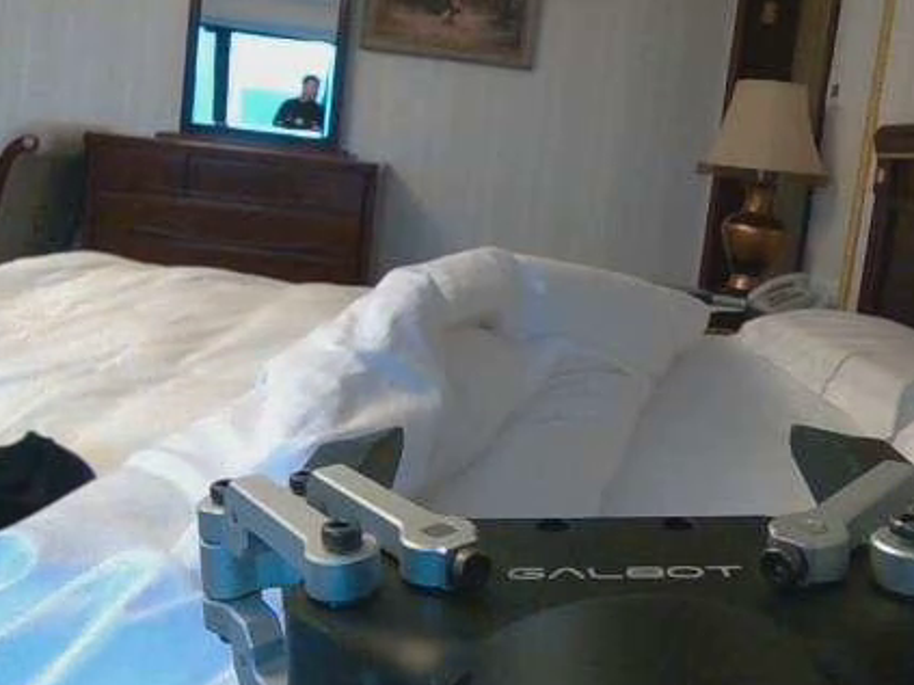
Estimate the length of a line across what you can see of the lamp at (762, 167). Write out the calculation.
True size ≈ 56.7 cm
Opposite edges: (746, 81), (780, 255)
Apparent size = √((780 − 746)² + (255 − 81)²) = 177 px
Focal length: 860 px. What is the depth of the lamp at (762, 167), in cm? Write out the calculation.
Distance = focal length × true size / apparent size = 860 × 56.7 / 177 = 275.5 cm
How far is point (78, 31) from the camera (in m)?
3.637
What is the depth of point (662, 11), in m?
3.904
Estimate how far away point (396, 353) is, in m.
0.591
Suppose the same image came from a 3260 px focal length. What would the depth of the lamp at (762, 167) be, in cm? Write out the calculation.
Distance = focal length × true size / apparent size = 3260 × 56.7 / 177 = 1044.3 cm
